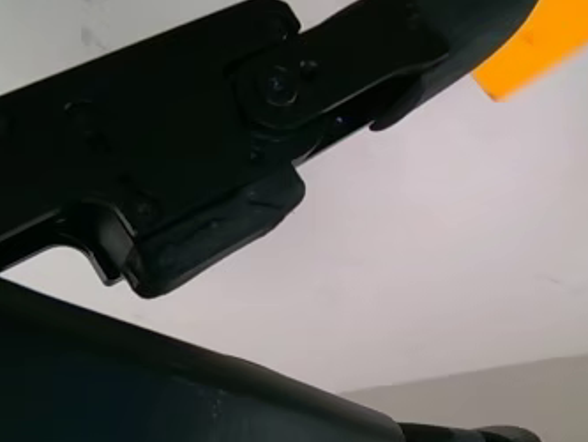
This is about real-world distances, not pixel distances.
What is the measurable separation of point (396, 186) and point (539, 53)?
8.89 inches

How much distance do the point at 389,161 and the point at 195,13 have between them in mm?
173

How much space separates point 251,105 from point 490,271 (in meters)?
0.57

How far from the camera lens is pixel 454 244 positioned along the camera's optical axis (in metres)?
0.56

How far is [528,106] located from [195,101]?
39.5 centimetres

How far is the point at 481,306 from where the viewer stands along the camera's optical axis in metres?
0.68

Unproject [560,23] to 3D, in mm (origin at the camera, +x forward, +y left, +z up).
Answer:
(245, -96, 71)

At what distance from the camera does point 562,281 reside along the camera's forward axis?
2.226 feet

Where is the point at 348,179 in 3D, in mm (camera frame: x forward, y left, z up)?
(458, -37, 27)

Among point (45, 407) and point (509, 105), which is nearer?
point (45, 407)

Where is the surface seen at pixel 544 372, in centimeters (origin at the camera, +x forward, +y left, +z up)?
(82.9, -31.0, -18.7)

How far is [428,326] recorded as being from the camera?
0.69 meters

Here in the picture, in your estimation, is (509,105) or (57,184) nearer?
(57,184)

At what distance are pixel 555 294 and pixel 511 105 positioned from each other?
0.33 metres

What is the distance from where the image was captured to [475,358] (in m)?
0.80

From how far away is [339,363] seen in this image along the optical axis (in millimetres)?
713

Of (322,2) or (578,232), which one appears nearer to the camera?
(322,2)

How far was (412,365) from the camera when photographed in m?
0.76

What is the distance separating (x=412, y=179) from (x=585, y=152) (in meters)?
0.14

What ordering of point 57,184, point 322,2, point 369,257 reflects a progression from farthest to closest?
point 369,257, point 322,2, point 57,184

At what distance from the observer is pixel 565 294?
0.70m

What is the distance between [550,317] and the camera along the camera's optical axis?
746 millimetres

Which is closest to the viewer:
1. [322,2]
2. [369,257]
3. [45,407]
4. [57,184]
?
[45,407]
